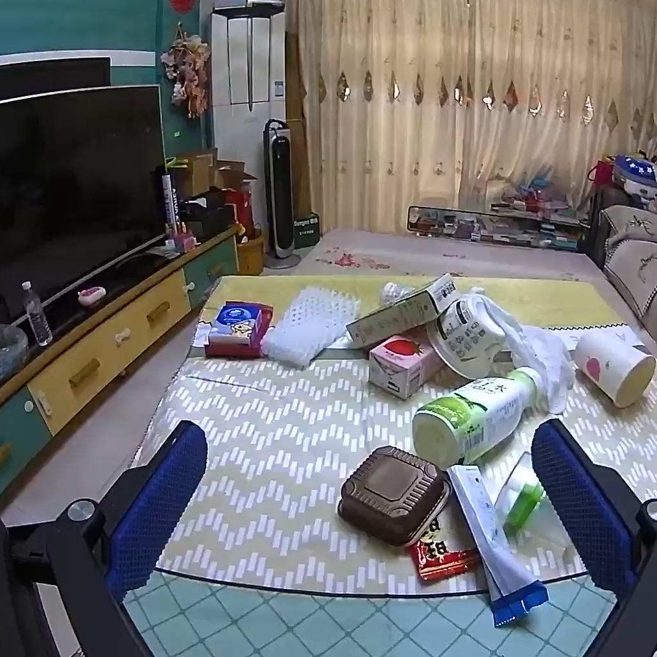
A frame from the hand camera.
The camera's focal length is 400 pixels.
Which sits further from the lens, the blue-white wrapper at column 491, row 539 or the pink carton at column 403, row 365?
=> the pink carton
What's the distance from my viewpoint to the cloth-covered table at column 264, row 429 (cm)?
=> Its depth is about 37.2cm.
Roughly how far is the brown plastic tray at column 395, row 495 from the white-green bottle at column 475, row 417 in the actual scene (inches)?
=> Close to 3.5in.
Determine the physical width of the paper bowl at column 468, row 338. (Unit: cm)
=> Best guess: 7.1cm.
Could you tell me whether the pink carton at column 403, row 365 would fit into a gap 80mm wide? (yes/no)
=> Yes
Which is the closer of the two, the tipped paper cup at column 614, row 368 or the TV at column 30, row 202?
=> The tipped paper cup is closer to the camera.
